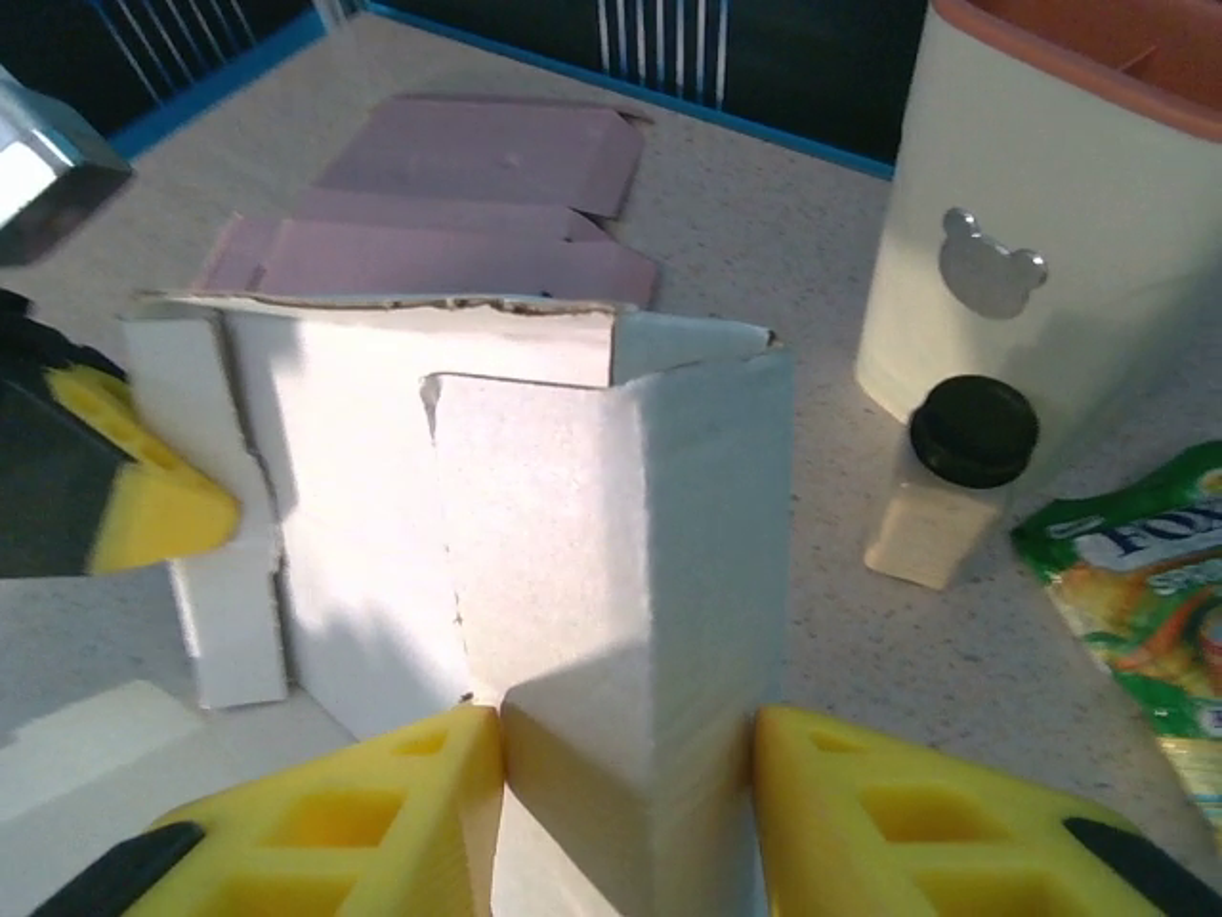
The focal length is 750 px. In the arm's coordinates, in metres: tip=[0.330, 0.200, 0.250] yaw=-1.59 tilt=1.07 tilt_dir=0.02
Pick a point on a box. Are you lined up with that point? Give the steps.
Box: pixel (573, 499)
Going straight down, the gripper lands at: (624, 743)
Error right in the image ≈ -0.003 m
Error up in the image ≈ 0.015 m
Image right, in the arm's axes = (cos(yaw), sin(yaw)) = (cos(-1.59), sin(-1.59)) = (-0.019, -1.000)
Image up, in the arm's axes = (-sin(yaw), cos(yaw)) = (1.000, -0.019)
Move = error right × image right + error up × image up = -0.003 × (-0.019, -1.000) + 0.015 × (1.000, -0.019) = (0.015, 0.003) m
Goal = tip + move = (0.330, 0.200) + (0.015, 0.003) = (0.345, 0.203) m
Distance to move = √(0.015² + 0.003²) = 0.015 m
Lined up (within 0.02 m)? 0.015 < 0.02, so yes
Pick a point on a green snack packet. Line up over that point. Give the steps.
Green snack packet: pixel (1148, 591)
Going straight down, the gripper lands at: (624, 743)
Error right in the image ≈ 0.204 m
Error up in the image ≈ 0.109 m
Image right, in the arm's axes = (cos(yaw), sin(yaw)) = (cos(-1.59), sin(-1.59)) = (-0.019, -1.000)
Image up, in the arm's axes = (-sin(yaw), cos(yaw)) = (1.000, -0.019)
Move = error right × image right + error up × image up = 0.204 × (-0.019, -1.000) + 0.109 × (1.000, -0.019) = (0.105, -0.206) m
Goal = tip + move = (0.330, 0.200) + (0.105, -0.206) = (0.435, -0.006) m
Distance to move = √(0.105² + (-0.206)²) = 0.231 m
Already lined up (within 0.02 m)? 0.231 ≥ 0.02, so no
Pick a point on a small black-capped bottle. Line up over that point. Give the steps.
Small black-capped bottle: pixel (955, 478)
Going straight down, the gripper lands at: (624, 743)
Error right in the image ≈ 0.111 m
Error up in the image ≈ 0.126 m
Image right, in the arm's axes = (cos(yaw), sin(yaw)) = (cos(-1.59), sin(-1.59)) = (-0.019, -1.000)
Image up, in the arm's axes = (-sin(yaw), cos(yaw)) = (1.000, -0.019)
Move = error right × image right + error up × image up = 0.111 × (-0.019, -1.000) + 0.126 × (1.000, -0.019) = (0.124, -0.113) m
Goal = tip + move = (0.330, 0.200) + (0.124, -0.113) = (0.454, 0.087) m
Distance to move = √(0.124² + (-0.113)²) = 0.168 m
Already lined up (within 0.02 m)? 0.168 ≥ 0.02, so no
